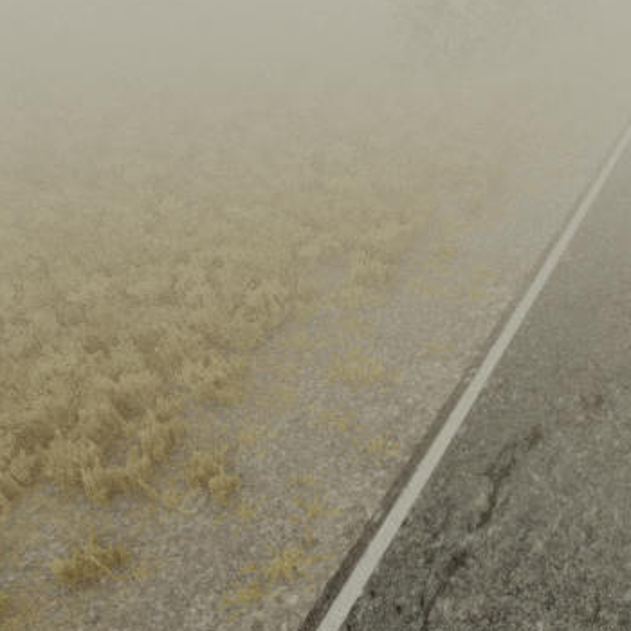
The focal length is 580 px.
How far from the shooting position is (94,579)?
543 centimetres

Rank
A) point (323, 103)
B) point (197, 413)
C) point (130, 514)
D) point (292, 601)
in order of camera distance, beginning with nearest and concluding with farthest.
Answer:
point (292, 601)
point (130, 514)
point (197, 413)
point (323, 103)

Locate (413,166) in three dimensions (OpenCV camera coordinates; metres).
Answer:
(2.10, -3.03, 12.45)

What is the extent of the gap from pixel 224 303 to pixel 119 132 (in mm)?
8634

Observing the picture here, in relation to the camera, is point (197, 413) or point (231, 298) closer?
point (197, 413)

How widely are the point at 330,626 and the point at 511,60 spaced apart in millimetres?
21013

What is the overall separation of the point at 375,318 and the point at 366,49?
17029 mm

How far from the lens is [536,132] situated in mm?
14898

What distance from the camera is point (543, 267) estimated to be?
9481 millimetres

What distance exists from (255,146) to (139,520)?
10.8m

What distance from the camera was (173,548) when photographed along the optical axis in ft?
18.5

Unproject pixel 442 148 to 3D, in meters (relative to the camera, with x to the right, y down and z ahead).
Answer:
(3.23, -4.06, 14.85)

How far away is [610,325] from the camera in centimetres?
793

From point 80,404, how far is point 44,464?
1064 millimetres

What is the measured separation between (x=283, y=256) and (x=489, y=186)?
5237 mm

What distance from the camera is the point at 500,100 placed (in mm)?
17383

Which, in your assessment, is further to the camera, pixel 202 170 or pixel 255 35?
pixel 255 35

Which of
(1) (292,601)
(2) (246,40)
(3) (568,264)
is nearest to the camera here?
(1) (292,601)

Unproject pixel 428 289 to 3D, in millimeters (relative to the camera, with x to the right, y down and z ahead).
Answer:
(1835, -380, 9276)

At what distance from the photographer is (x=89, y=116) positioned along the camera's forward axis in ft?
55.3

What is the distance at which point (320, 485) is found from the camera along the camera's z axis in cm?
617

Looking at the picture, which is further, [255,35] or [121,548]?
[255,35]

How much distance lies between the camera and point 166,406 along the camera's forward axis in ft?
23.1
